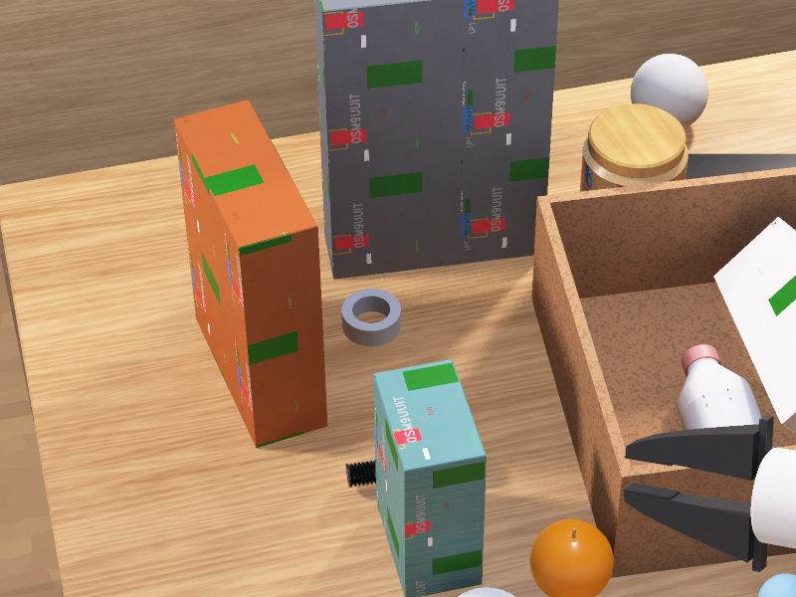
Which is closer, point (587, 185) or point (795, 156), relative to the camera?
point (587, 185)

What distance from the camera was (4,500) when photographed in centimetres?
270.7

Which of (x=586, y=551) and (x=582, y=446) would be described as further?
(x=582, y=446)

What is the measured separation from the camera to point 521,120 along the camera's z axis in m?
1.718

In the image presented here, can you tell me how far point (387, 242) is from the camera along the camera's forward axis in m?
1.792

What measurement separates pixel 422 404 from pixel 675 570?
0.248 meters

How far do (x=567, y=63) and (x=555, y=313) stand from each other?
1.870ft

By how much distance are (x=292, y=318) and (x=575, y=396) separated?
235mm

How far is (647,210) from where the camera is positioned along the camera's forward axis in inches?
68.08

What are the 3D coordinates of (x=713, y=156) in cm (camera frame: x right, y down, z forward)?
(28.8, -12.9, 191.0)

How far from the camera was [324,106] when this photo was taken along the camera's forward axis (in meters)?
1.685

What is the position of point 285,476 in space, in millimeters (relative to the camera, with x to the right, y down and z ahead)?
(-90, 141, 1661)

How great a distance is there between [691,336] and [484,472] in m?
0.341

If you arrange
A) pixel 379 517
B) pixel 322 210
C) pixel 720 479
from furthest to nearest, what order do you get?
pixel 322 210 → pixel 379 517 → pixel 720 479

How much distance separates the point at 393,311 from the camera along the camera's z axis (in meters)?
1.760

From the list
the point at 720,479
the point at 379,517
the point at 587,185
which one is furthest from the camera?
the point at 587,185

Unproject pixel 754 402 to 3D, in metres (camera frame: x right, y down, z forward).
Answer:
(0.280, 0.082, 1.642)

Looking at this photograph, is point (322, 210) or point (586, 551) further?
point (322, 210)

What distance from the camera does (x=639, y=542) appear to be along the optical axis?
5.126 feet

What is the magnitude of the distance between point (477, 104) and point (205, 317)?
0.286m

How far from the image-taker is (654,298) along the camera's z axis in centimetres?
179.1

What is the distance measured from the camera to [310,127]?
2.169 meters

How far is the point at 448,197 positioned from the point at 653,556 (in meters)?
0.369
